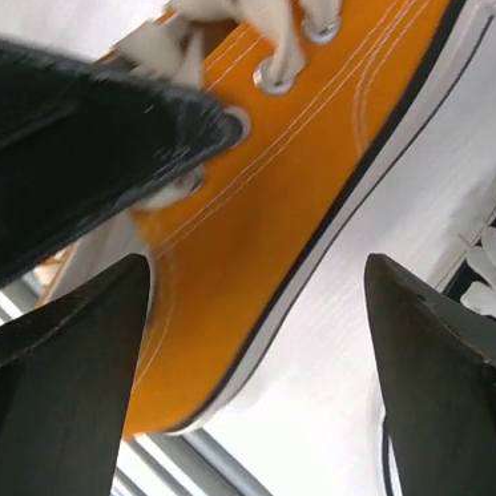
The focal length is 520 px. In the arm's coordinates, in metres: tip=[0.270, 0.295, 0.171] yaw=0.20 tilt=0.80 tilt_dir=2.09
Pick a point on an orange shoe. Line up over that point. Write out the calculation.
Orange shoe: pixel (343, 0)
Spot straight below the gripper: (255, 262)
Offset right in the image ≈ 0.024 m
Offset up in the image ≈ 0.070 m
Image right, in the arm's axes = (cos(yaw), sin(yaw)) = (cos(0.20), sin(0.20)) = (0.980, 0.199)
Image up, in the arm's axes = (-sin(yaw), cos(yaw)) = (-0.199, 0.980)
Move = offset right × image right + offset up × image up = 0.024 × (0.980, 0.199) + 0.070 × (-0.199, 0.980) = (0.010, 0.073) m
Target = tip + move = (0.270, 0.295) + (0.010, 0.073) = (0.280, 0.368) m
Length of the move = √(0.010² + 0.073²) = 0.074 m
Lined up to begin with (within 0.02 m)? 0.074 ≥ 0.02, so no
